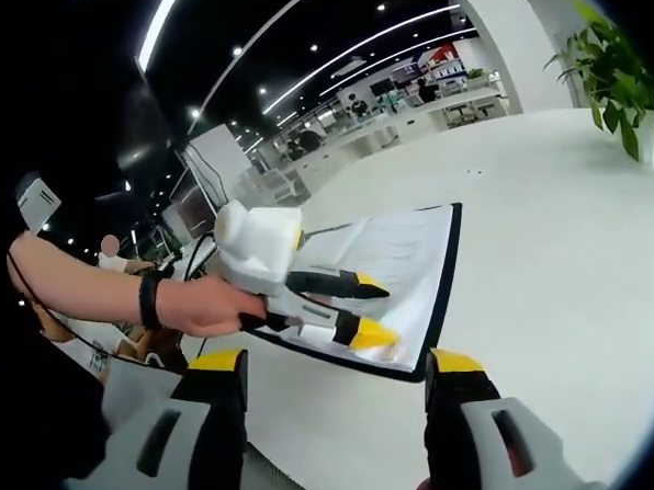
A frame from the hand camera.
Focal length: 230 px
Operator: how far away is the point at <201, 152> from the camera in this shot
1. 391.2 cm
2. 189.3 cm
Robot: 1. 391.2 cm
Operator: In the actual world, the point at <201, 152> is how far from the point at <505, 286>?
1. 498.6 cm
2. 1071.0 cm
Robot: 1. 498.6 cm
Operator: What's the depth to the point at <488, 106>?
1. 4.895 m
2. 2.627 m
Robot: 2. 2.627 m
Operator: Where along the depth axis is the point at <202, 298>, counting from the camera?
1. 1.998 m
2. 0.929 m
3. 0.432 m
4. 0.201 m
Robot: 4. 0.201 m
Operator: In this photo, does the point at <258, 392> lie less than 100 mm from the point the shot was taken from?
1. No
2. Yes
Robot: 1. No
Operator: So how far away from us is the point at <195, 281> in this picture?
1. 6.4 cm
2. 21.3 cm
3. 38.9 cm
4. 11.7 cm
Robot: 2. 21.3 cm
